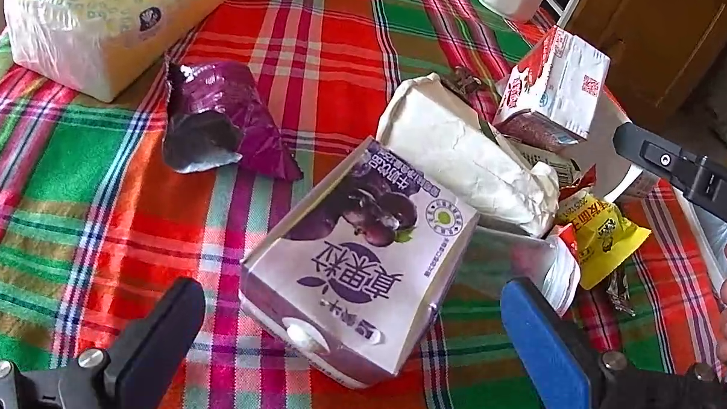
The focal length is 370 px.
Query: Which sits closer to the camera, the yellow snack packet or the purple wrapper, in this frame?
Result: purple wrapper
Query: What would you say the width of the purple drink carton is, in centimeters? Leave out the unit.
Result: 5.1
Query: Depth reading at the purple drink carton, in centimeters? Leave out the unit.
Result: 10.0
